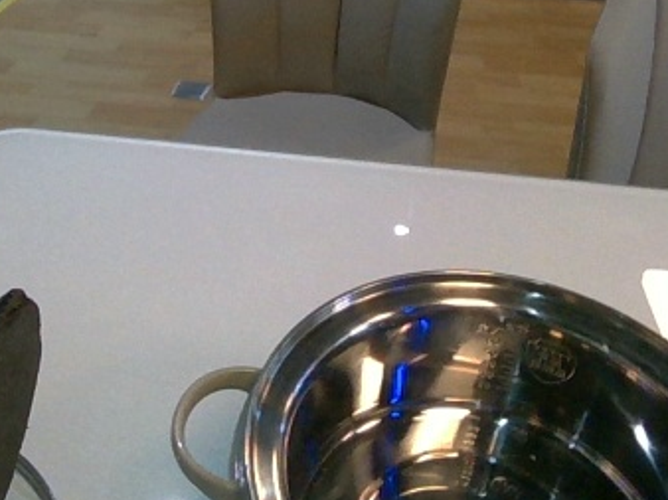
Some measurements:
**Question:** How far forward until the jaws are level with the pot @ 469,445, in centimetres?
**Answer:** 22.7

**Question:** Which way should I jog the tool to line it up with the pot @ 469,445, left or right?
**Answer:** right

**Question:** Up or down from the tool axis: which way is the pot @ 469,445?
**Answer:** down

